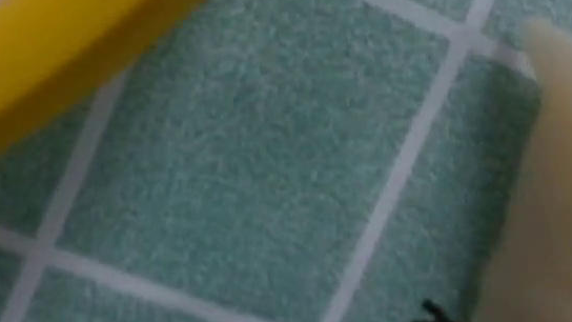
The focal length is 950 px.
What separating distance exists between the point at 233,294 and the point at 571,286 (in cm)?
4.7

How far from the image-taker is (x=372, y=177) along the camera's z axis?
0.442 ft

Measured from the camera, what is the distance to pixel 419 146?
0.442ft

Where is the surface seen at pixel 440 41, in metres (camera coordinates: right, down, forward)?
(0.022, -0.017, 0.133)

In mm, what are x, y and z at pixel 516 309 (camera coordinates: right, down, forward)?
(32, 21, 132)

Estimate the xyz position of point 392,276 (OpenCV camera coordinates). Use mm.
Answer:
(16, 17, 137)

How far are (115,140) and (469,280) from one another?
5.5 cm

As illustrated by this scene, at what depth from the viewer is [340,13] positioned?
0.428ft

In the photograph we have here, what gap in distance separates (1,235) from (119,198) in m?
0.016

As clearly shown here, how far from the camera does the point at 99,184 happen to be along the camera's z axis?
129 millimetres

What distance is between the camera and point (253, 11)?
0.129 meters

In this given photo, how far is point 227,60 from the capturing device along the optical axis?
129 millimetres

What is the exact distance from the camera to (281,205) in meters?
0.133

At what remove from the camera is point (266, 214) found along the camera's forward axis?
0.133 metres

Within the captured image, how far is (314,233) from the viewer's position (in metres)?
0.135

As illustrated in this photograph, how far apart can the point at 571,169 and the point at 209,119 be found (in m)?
0.050
